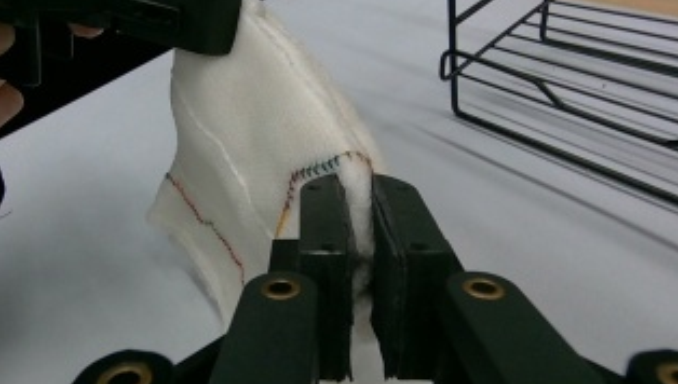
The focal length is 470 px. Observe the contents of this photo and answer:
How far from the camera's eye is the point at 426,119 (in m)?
0.316

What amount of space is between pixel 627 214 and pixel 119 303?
267mm

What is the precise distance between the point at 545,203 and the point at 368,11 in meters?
0.269

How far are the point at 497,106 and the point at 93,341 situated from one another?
27.7 centimetres

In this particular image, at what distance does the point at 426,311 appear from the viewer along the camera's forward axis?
0.253 feet

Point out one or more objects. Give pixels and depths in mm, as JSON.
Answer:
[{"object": "cloth", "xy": [258, 160], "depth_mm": 147}]

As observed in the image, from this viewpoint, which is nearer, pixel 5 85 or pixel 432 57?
pixel 5 85

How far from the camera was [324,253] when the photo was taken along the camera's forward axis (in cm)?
7.5

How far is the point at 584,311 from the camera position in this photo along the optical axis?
20.8cm

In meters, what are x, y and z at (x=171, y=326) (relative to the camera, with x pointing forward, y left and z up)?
(0.236, 0.086, -0.069)

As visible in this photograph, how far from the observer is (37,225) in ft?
1.004

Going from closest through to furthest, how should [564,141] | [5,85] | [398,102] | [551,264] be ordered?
[5,85] < [551,264] < [564,141] < [398,102]

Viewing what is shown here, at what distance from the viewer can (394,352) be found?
82mm

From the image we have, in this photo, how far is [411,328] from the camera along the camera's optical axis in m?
0.078

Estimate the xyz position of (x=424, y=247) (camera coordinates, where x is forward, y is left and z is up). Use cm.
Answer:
(7.6, -1.4, -0.9)

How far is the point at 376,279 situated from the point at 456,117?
0.239 meters

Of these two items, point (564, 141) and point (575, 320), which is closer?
point (575, 320)

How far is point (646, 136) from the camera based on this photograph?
0.882ft
